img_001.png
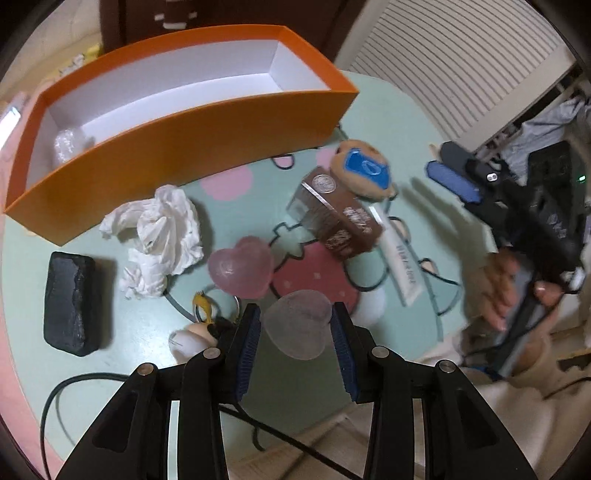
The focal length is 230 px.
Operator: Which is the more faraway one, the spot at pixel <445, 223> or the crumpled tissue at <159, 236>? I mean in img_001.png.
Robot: The spot at pixel <445, 223>.
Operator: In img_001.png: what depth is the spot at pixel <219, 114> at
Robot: Approximately 10 cm.
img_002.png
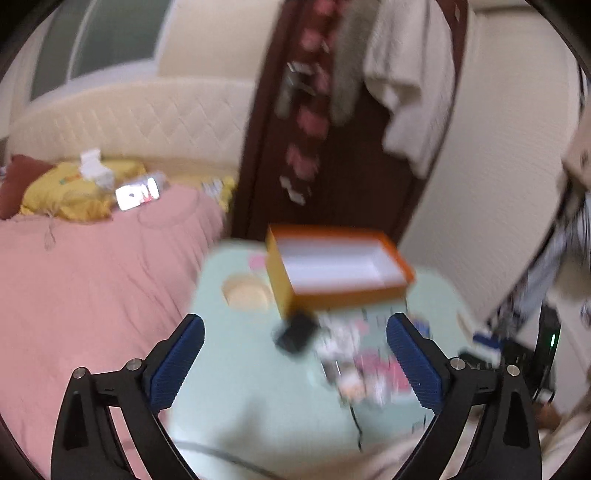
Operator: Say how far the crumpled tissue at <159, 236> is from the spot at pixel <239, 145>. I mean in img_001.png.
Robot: Approximately 8 cm.
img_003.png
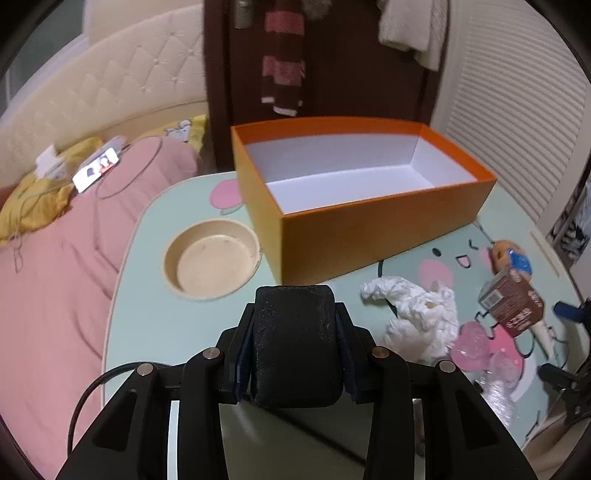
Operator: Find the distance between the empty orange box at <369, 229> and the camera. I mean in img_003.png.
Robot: Approximately 12 cm.
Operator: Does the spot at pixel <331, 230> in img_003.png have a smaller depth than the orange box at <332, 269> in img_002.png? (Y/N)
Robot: Y.
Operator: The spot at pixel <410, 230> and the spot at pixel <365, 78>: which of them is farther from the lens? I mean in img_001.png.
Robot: The spot at pixel <365, 78>.
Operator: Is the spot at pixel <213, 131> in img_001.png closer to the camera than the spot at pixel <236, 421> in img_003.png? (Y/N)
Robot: N.
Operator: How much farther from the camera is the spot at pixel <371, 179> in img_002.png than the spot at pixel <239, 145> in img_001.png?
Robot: 72 cm.
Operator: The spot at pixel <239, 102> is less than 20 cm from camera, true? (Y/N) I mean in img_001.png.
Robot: Y.
